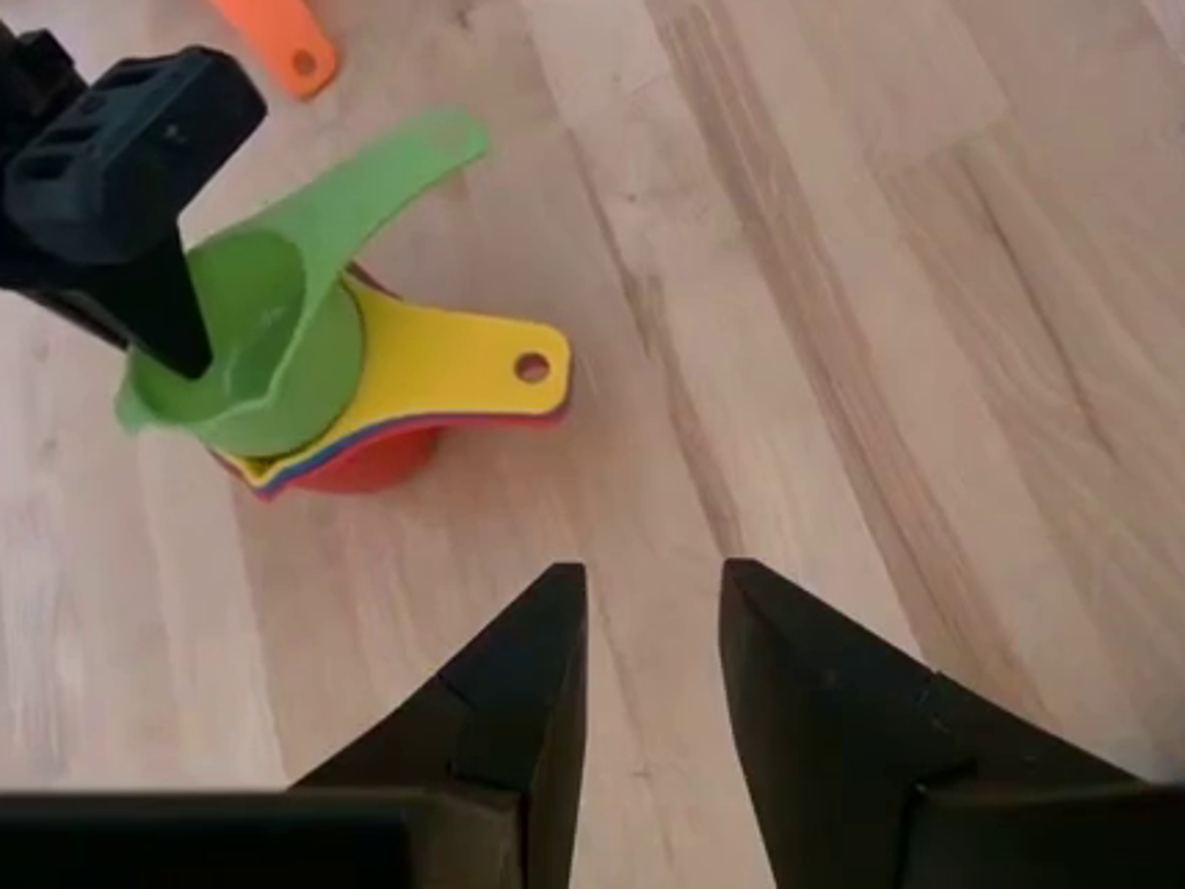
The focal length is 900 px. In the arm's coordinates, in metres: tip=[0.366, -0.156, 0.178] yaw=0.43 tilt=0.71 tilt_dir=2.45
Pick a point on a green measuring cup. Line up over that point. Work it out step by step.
Green measuring cup: pixel (258, 340)
Where the gripper would land: (832, 658)
Gap right in the image ≈ -0.159 m
Gap up in the image ≈ 0.098 m
Image right, in the arm's axes = (cos(yaw), sin(yaw)) = (cos(0.43), sin(0.43)) = (0.909, 0.417)
Image up, in the arm's axes = (-sin(yaw), cos(yaw)) = (-0.417, 0.909)
Move = gap right × image right + gap up × image up = -0.159 × (0.909, 0.417) + 0.098 × (-0.417, 0.909) = (-0.185, 0.023) m
New position = tip + move = (0.366, -0.156) + (-0.185, 0.023) = (0.181, -0.133) m
Distance to move = √((-0.185)² + 0.023²) = 0.186 m
Lined up already (within 0.02 m)? 0.186 ≥ 0.02, so no
